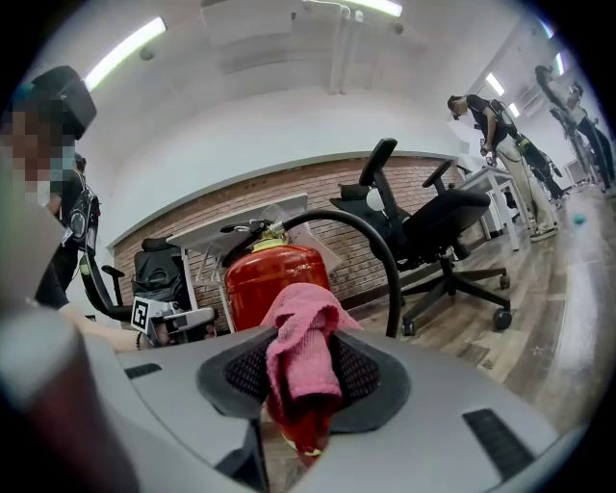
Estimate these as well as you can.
how far the spot at 202,231 from the cloth @ 303,357
I need it in mm.
About 809 mm.

The spot at 261,281 to the spot at 317,173, how far? I need it in mm.
About 1509 mm.

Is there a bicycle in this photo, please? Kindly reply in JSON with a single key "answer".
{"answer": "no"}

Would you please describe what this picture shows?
A fisheye view from a gripper shows its jaws around a pink cloth in a room with office furniture, a brick-patterned wall and several people.

Looking at this photo, what's the depth of the spot at 183,316? I need it in mm.
About 200 mm.

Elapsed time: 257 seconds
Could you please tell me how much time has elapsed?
257 seconds

Range to the spot at 307,218? I need it in mm.
About 171 mm.

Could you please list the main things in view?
Fire extinguisher, pink cloth, office chairs, tables, people

